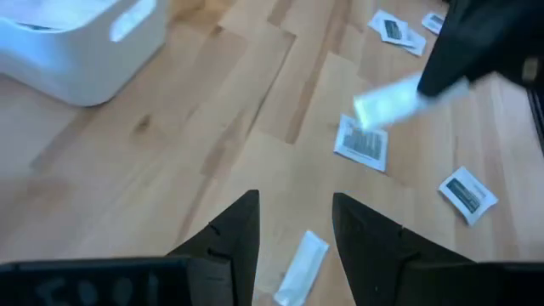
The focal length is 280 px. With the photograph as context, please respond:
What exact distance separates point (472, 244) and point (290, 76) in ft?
0.82

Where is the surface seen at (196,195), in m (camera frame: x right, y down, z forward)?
(-0.061, 0.031, 0.215)

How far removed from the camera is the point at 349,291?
21.1cm

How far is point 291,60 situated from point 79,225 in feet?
0.84

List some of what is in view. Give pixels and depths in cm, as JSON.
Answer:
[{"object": "strip", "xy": [302, 265], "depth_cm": 21.1}, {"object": "printed packet", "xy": [363, 144], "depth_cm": 28.6}]

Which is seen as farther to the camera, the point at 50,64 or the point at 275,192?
the point at 275,192

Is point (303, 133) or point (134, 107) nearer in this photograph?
point (134, 107)

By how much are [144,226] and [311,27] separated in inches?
11.99

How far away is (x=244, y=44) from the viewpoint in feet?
1.01

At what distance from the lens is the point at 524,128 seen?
0.38 metres

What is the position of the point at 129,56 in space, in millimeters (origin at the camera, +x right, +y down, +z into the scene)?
(-121, -82, 227)

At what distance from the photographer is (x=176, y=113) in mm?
244

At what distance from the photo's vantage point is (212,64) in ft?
0.93

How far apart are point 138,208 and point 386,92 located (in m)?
0.19

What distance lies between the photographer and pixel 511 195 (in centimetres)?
30.8

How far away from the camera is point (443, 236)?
0.26m

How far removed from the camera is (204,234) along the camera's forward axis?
0.07 m

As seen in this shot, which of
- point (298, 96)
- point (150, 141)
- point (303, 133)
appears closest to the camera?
point (150, 141)
